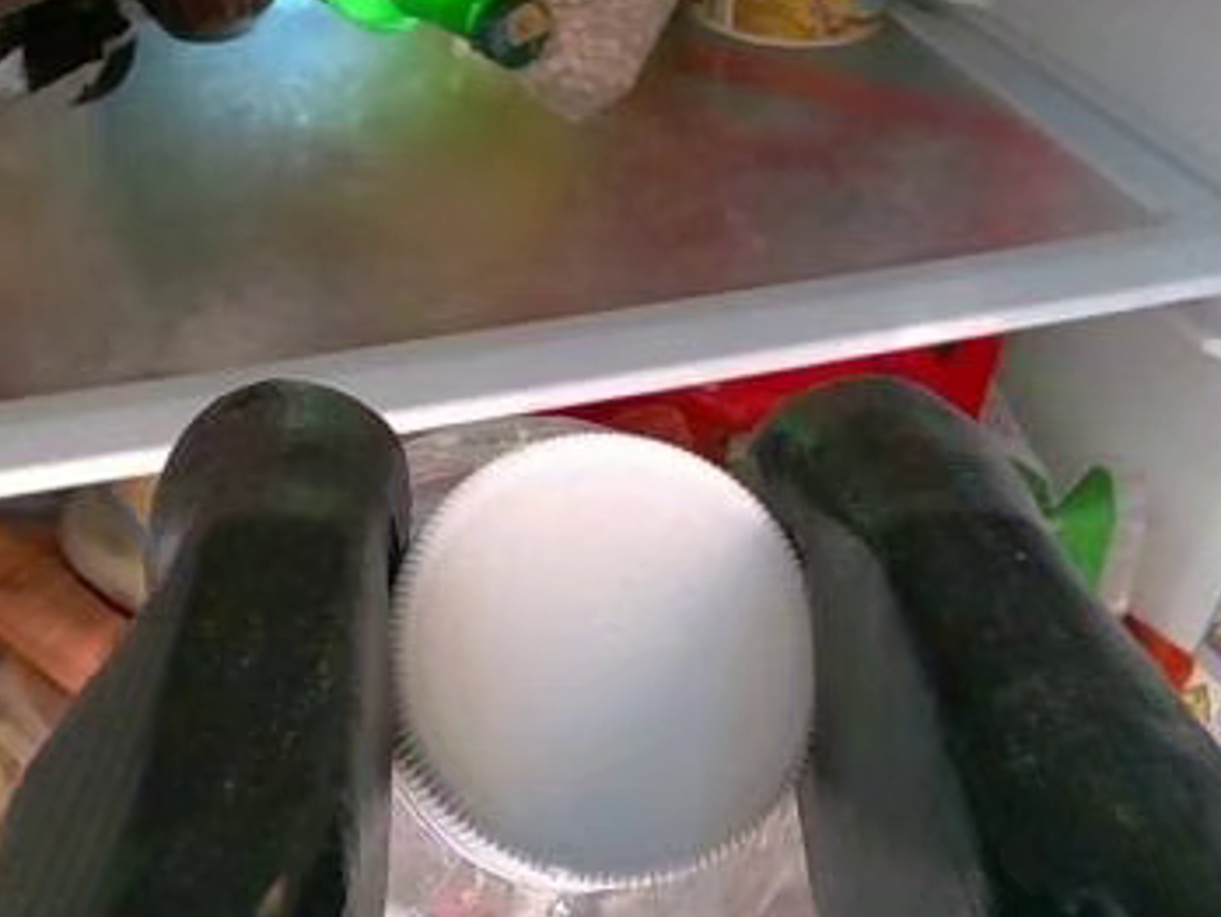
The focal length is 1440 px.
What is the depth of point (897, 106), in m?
0.584
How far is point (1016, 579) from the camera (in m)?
0.077
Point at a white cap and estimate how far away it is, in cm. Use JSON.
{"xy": [600, 607], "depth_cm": 8.7}
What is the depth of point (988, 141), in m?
0.557
